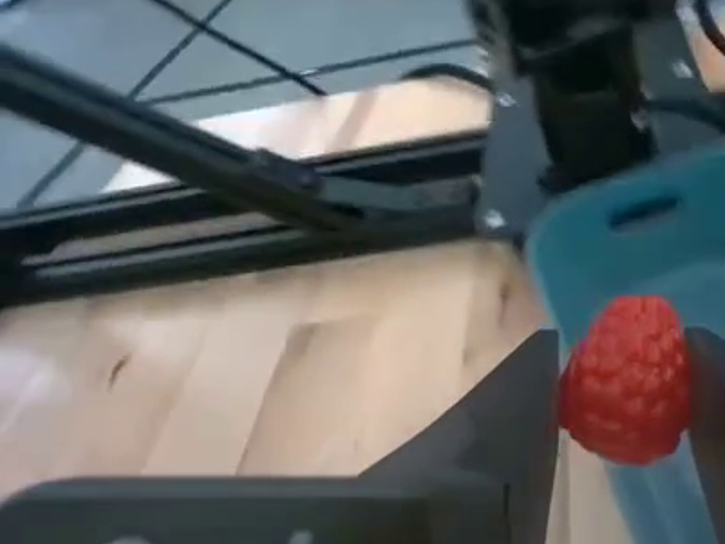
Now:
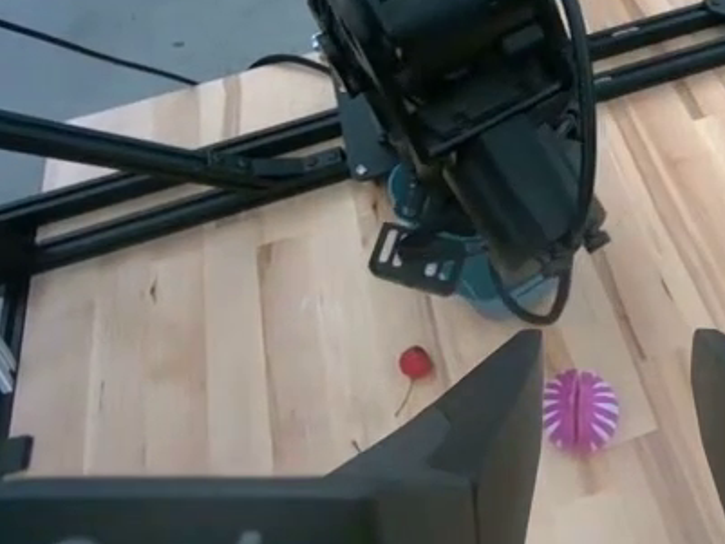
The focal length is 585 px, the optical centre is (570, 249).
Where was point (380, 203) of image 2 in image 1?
[515, 287]
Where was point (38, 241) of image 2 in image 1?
[32, 259]
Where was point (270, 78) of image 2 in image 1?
[417, 93]
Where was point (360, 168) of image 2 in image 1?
[493, 218]
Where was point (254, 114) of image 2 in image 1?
[377, 133]
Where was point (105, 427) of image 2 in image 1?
out of view
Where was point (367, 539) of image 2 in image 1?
on the gripper
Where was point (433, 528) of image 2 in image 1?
on the gripper
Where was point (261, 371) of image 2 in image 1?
out of view
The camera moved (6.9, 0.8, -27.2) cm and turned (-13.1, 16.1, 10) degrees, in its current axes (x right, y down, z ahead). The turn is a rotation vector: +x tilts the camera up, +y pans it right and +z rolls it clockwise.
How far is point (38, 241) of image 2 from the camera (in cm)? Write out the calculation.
In image 1: (32, 259)
Lens distortion: small
With the camera's turn undone = (32, 259) rotated by (13.1, -16.1, -10) degrees = (-392, 252)
Disparity in x = -392 - 38 = -430 px
Pixels from centre = -392 - 570 = -962 px
Depth = (focal length × move right - pixels from centre × move ahead) / disparity = (585 × 6.9 - (-962) × (-27.2)) / (-430) = (4036.5 - 26166.4) / (-430) = -22129.9 / (-430) = 51.5 cm
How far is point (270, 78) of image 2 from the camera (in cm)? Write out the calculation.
In image 1: (417, 93)
Lens distortion: small
With the camera's turn undone = (417, 93) rotated by (13.1, -16.1, -10) degrees = (149, -43)
Disparity in x = 149 - 270 = -121 px
Pixels from centre = 149 - 570 = -421 px
Depth = (focal length × move right - pixels from centre × move ahead) / disparity = (585 × 6.9 - (-421) × (-27.2)) / (-121) = (4036.5 - 11451.2) / (-121) = -7414.7 / (-121) = 61.3 cm
